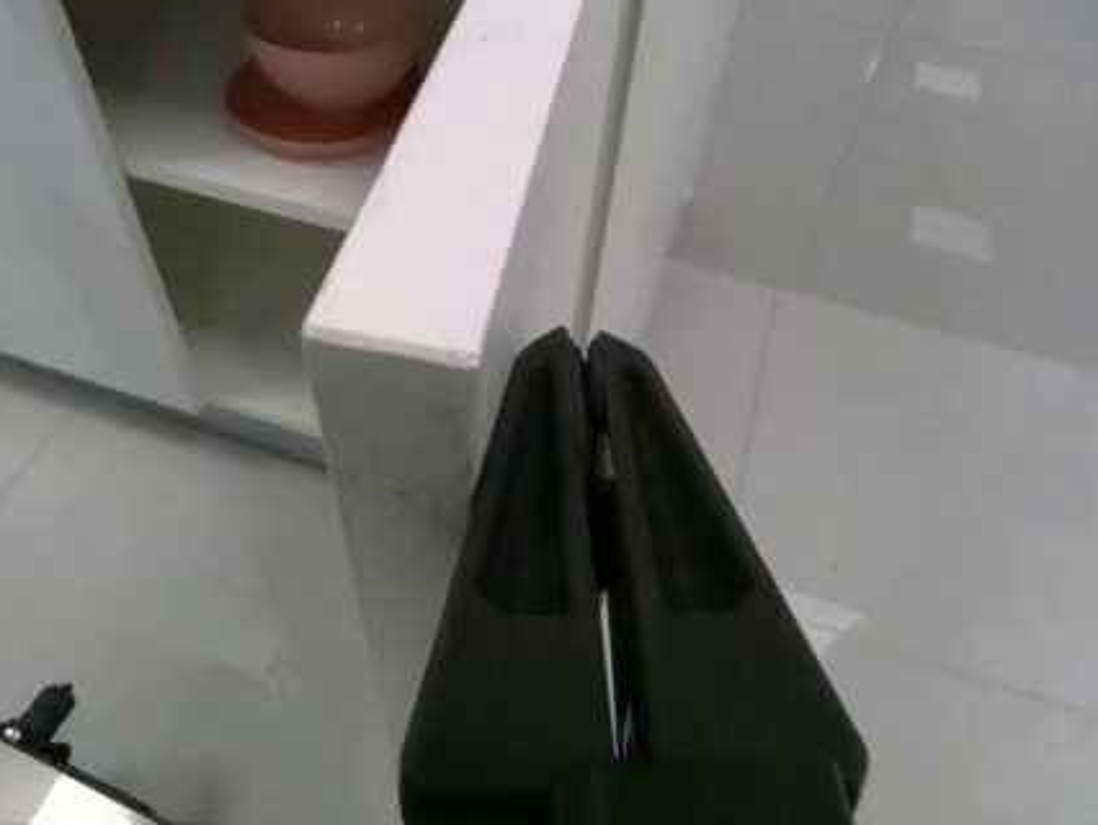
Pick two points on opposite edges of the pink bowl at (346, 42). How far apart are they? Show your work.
Real span ≈ 12.7 cm
Opposite edges: (248, 42), (416, 42)
Apparent span = 416 − 248 = 168 px
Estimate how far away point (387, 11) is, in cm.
71.1
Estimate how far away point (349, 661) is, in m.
0.820
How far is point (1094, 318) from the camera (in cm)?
108.3
